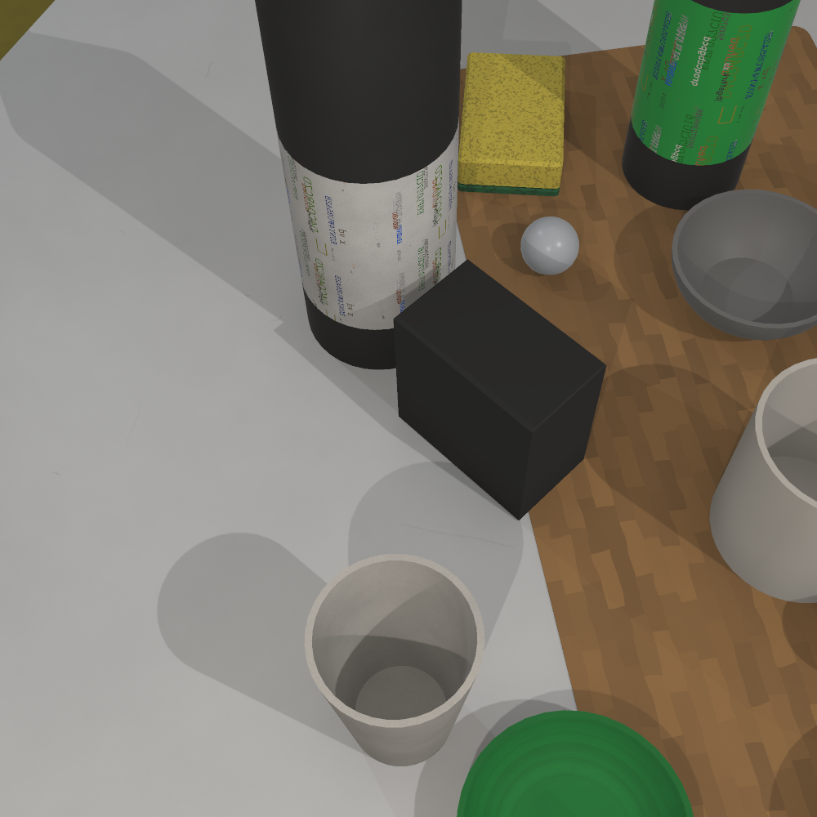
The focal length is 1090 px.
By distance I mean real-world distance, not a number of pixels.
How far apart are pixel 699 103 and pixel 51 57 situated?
456 millimetres

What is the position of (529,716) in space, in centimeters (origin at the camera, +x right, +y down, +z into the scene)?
(5.9, 14.9, 52.5)

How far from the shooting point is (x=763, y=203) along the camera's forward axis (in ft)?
2.127

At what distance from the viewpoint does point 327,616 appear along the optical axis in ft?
1.488

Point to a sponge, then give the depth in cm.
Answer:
(512, 124), 69.0 cm

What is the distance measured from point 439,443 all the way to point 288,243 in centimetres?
17.8

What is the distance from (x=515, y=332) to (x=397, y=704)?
189 mm

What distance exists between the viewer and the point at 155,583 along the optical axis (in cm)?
56.5

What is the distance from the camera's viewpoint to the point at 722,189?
2.231 feet

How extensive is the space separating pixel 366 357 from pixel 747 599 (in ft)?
0.799

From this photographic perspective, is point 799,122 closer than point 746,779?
No

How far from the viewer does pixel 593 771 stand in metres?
0.505

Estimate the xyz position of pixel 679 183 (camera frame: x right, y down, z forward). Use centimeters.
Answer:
(16.7, -13.9, 67.0)

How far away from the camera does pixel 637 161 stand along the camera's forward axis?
68.0cm

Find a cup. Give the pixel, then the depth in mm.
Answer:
(395,654), 525 mm

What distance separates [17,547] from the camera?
1.894 feet

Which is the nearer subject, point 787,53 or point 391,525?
point 391,525

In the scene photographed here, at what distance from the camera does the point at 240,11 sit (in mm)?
798

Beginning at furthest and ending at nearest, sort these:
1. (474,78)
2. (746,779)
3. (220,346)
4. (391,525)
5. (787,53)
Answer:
1. (787,53)
2. (474,78)
3. (220,346)
4. (391,525)
5. (746,779)
